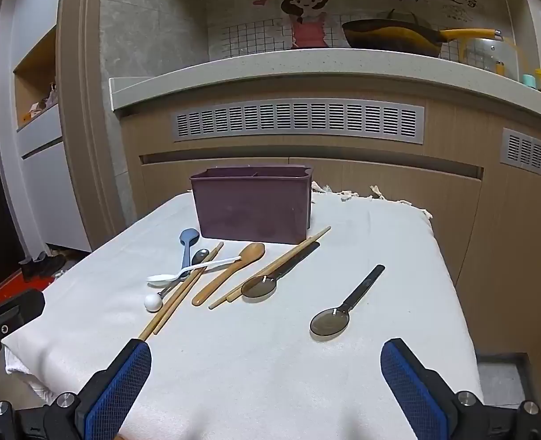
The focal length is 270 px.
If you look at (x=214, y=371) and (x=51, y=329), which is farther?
(x=51, y=329)

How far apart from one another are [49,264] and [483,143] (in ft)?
6.75

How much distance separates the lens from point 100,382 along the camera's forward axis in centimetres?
6.6

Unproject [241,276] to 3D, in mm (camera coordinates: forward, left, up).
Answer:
(341, 37, -71)

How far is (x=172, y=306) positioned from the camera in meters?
0.28

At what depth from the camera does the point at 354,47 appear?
2.260 ft

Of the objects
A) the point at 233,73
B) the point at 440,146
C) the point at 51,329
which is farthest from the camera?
the point at 233,73

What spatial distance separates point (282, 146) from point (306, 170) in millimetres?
204

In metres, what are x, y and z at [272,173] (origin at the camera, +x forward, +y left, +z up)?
(0.454, -0.003, 0.078)

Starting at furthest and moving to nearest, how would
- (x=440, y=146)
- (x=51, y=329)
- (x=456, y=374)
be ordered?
(x=440, y=146), (x=51, y=329), (x=456, y=374)

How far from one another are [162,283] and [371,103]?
1.626ft

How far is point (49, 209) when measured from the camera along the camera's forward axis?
1.28 meters

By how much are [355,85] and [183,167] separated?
46.5cm

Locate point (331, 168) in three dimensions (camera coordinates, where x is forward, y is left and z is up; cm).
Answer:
(57.5, -13.2, 11.4)

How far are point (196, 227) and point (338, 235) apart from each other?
0.25m

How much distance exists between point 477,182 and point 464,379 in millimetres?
462

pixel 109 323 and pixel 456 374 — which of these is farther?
pixel 109 323

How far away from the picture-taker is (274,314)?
0.27 metres

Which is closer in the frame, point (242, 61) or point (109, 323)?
point (109, 323)

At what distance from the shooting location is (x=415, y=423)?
6.4 cm

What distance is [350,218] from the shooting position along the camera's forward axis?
1.625ft

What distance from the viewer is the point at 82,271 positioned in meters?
0.37

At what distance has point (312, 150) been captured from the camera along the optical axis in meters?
0.58
